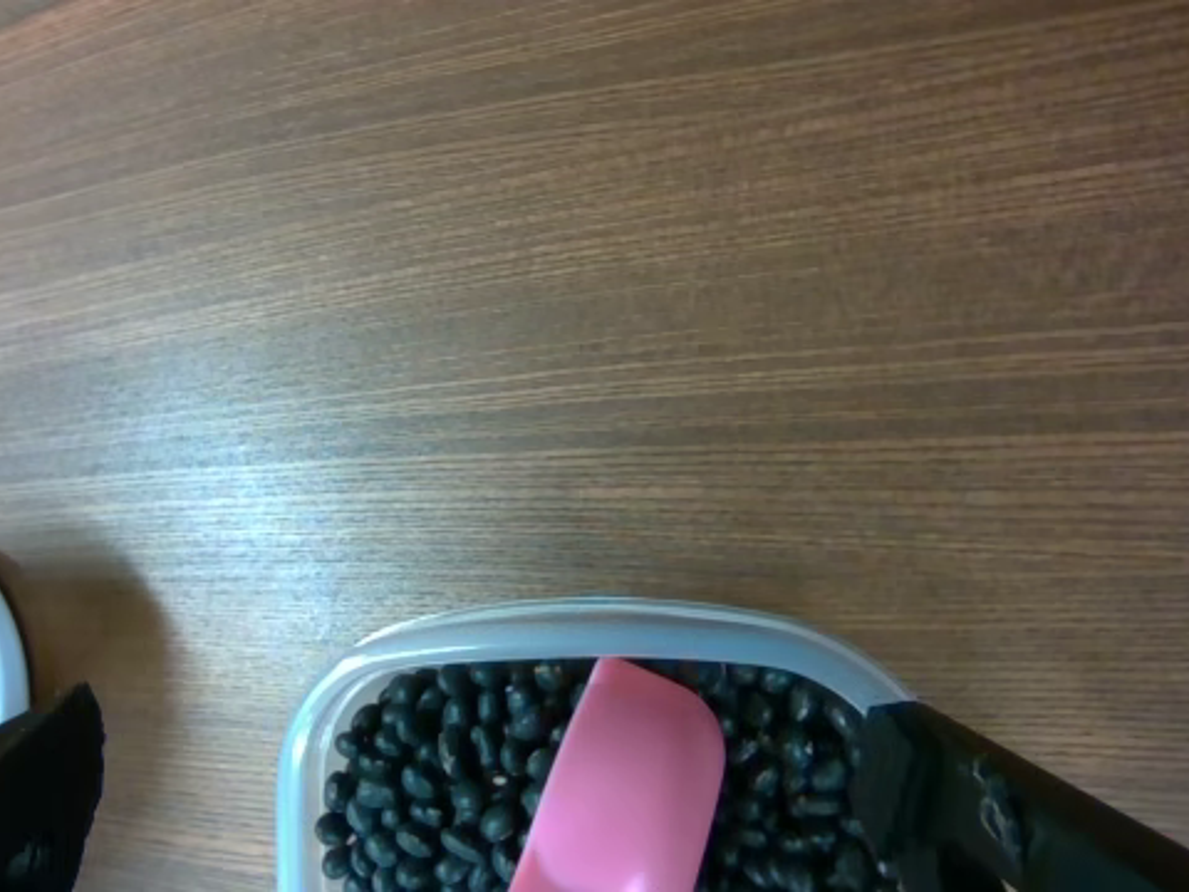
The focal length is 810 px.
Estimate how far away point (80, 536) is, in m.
0.34
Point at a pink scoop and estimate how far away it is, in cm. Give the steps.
Position in the image: (618, 833)
Opposite edges: (553, 771), (710, 826)
Span in pixels = √((710 - 553)² + (826 - 771)²) = 166 px
Actual span ≈ 3.6 cm
Distance = focal length · actual span / span in pixels = 810 · 3.6 / 166 = 17.6 cm
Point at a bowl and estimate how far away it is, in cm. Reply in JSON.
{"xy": [575, 628], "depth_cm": 18.7}
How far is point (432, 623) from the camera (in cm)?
20.2
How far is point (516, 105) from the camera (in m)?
0.29
